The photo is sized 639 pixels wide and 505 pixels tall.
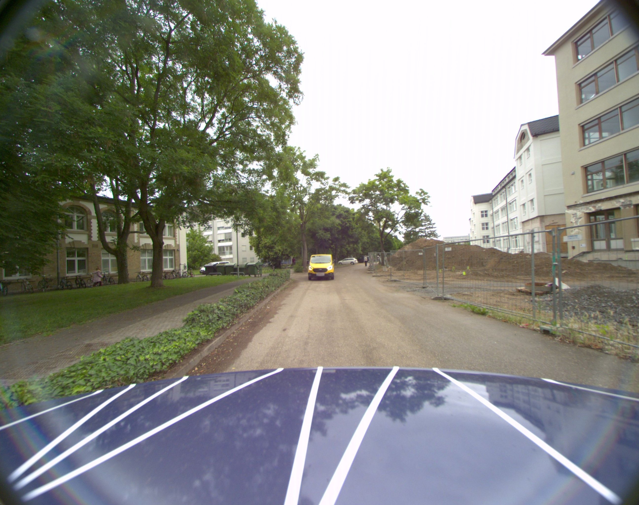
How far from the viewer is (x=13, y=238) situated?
7556mm

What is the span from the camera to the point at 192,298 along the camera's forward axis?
9855 mm

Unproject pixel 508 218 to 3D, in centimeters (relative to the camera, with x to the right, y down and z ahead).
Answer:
(4585, -886, 5490)

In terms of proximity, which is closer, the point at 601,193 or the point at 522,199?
the point at 601,193

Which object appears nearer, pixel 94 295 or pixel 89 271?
pixel 94 295

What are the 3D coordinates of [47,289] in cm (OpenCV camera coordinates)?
(-1890, 235, 1551)

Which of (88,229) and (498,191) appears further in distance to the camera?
(498,191)

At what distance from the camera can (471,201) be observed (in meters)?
77.6

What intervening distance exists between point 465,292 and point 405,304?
13.0ft

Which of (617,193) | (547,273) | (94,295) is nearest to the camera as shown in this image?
(94,295)

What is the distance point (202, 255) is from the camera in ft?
133

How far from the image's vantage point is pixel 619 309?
526 centimetres

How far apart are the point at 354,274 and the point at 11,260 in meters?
21.3

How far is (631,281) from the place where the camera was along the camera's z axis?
10946mm

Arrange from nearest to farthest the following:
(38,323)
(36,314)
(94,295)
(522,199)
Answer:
(38,323)
(36,314)
(94,295)
(522,199)

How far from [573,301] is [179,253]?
30151 millimetres

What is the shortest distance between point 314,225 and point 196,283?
48.1 feet

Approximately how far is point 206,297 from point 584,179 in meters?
31.6

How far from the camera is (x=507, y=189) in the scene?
53.5 meters

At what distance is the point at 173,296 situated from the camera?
10.1 metres

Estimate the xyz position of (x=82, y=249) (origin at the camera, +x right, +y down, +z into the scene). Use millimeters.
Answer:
(-19775, -440, 18656)

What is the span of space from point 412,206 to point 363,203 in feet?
23.6

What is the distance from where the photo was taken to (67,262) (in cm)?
1783
